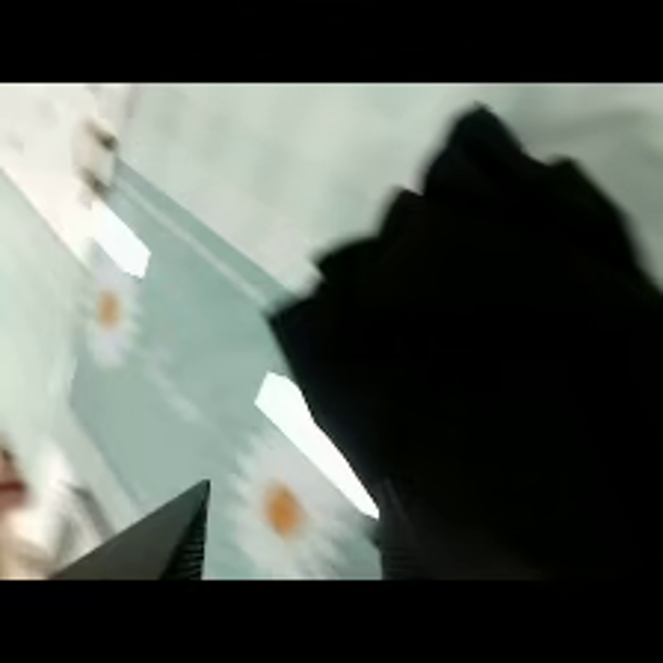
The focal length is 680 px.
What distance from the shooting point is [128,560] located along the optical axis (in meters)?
0.138

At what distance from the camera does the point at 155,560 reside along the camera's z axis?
142 millimetres

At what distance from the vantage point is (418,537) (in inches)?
6.14

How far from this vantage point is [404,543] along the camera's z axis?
0.167 m

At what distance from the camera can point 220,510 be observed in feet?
1.505

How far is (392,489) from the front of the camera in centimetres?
18.7

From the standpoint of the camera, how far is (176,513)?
0.167 m

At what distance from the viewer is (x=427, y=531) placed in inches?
6.13

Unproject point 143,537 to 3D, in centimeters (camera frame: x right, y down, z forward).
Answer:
(-3.2, 3.8, 15.1)

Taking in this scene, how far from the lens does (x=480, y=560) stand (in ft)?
0.457
